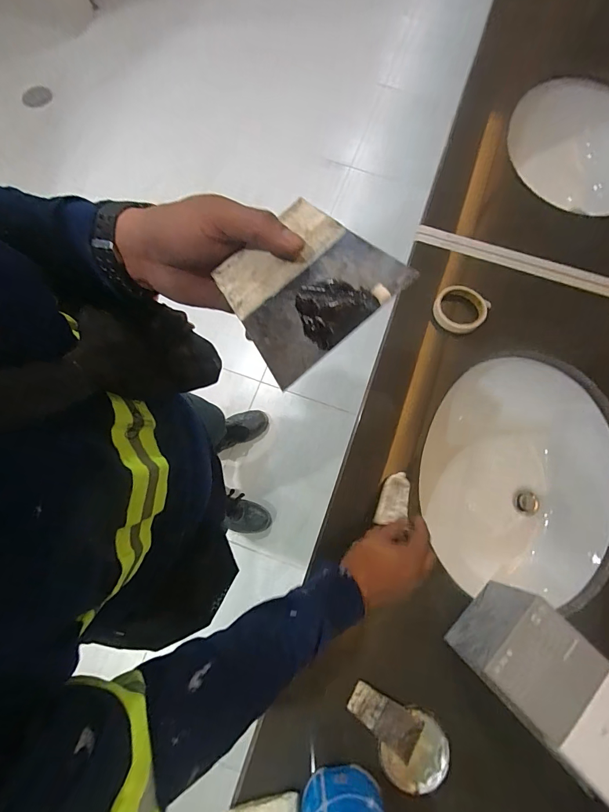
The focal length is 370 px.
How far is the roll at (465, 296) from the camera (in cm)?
69.2
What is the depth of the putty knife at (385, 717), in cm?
50.6
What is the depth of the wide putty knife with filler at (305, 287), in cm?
24.1
